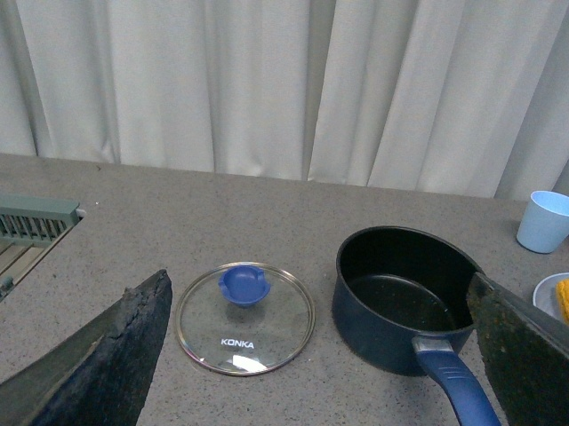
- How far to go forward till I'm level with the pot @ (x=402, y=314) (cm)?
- ~24.7 centimeters.
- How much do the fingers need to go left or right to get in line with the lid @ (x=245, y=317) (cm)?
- 5.6 centimeters left.
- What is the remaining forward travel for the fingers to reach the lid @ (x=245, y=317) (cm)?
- ~23.6 centimeters.
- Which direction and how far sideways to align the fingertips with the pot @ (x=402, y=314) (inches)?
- 5.5 inches right.
